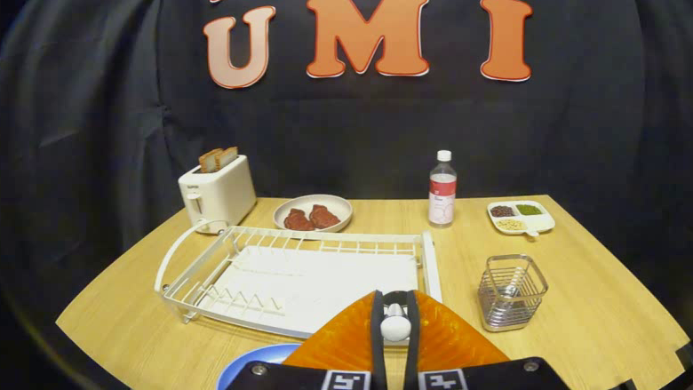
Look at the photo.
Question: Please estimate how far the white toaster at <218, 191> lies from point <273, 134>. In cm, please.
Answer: 32.5 centimetres

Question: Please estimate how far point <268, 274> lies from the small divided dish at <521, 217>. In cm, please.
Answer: 54.8 centimetres

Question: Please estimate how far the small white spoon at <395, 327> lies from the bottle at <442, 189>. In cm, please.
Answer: 49.9 centimetres

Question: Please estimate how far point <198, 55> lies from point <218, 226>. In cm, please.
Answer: 66.0 centimetres

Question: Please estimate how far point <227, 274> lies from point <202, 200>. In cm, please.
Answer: 20.5 centimetres

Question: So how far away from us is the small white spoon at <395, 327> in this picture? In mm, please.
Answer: 109 millimetres

